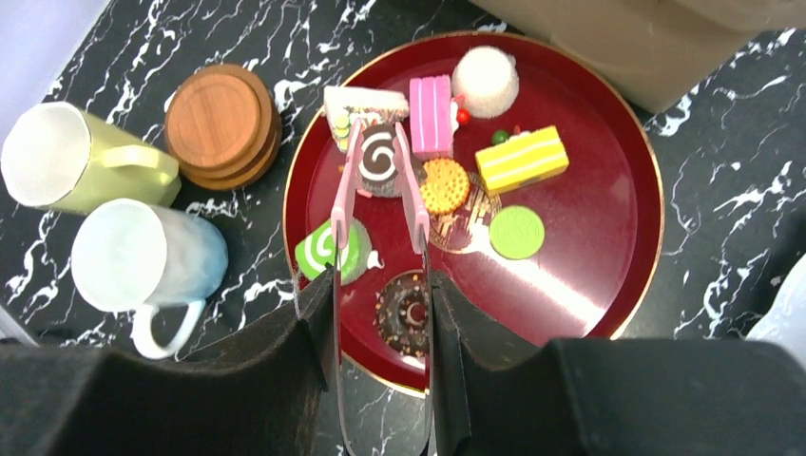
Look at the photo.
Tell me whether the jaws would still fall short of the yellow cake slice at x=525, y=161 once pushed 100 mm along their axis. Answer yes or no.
yes
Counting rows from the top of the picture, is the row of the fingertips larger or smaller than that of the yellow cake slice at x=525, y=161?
larger
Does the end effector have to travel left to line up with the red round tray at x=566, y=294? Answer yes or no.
no
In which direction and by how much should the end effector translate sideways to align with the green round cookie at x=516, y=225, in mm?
101 mm to the right
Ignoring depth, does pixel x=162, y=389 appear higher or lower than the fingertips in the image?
lower
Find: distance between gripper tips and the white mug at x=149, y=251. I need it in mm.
265 mm
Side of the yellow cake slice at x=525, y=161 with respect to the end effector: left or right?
right
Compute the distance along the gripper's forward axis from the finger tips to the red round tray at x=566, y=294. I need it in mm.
88 mm
